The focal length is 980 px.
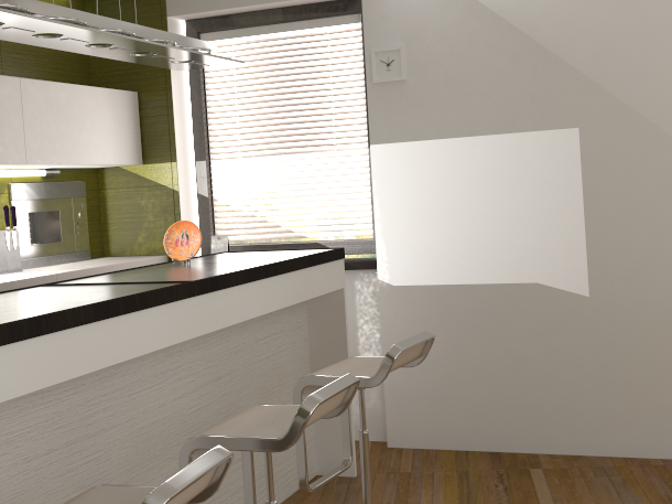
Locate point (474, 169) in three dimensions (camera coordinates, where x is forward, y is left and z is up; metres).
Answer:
(5.03, -0.71, 0.43)

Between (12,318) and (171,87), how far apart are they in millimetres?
3301

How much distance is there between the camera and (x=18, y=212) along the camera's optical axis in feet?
17.3

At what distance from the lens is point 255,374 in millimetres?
4288

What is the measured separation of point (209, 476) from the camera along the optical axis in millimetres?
2273

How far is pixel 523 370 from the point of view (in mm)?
5020

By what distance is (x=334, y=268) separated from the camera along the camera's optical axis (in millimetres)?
4651

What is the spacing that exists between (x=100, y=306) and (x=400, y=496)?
2112mm

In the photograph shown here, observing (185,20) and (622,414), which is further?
(185,20)

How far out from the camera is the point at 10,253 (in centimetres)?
500

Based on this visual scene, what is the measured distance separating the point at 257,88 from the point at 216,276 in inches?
96.7

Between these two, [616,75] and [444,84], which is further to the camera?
[444,84]

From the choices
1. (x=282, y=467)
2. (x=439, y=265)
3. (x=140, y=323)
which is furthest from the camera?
(x=439, y=265)

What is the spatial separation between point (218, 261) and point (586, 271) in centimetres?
185

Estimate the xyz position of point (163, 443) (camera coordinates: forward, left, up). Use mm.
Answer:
(3571, 628, -699)

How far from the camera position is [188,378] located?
375cm

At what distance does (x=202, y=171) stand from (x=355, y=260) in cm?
117

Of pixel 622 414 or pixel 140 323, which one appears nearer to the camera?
pixel 140 323

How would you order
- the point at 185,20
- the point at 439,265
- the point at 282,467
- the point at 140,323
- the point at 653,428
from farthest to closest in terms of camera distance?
the point at 185,20 → the point at 439,265 → the point at 653,428 → the point at 282,467 → the point at 140,323

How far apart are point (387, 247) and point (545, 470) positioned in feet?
4.60

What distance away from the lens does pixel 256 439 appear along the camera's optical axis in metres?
2.76

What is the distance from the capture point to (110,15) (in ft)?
19.2

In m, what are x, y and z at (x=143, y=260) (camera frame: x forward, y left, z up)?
(5.58, 1.10, -0.05)
